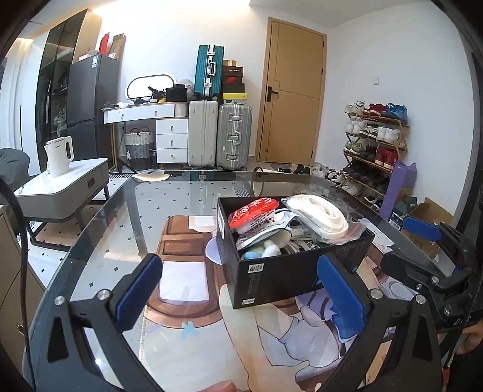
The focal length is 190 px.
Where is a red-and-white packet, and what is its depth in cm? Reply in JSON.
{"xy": [250, 215], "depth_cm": 19.0}
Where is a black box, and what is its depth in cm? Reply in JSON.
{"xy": [227, 87], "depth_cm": 170.8}
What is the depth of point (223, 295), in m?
0.19
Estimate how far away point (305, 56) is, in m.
1.88
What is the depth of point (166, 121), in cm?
166.7
